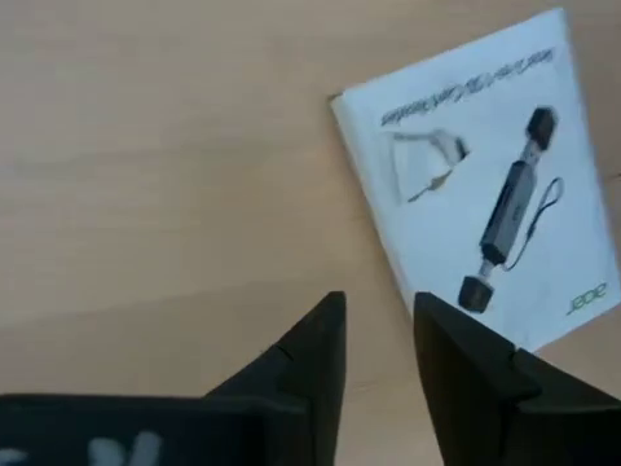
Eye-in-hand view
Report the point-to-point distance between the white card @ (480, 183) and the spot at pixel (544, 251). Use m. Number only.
0.044
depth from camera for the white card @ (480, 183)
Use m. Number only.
0.161
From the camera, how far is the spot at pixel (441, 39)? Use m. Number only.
0.150
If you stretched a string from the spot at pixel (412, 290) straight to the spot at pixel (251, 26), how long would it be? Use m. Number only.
0.109
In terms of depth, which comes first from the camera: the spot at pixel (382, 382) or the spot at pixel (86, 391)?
spot at pixel (86, 391)
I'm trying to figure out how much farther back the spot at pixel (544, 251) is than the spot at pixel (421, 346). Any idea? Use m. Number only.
0.080
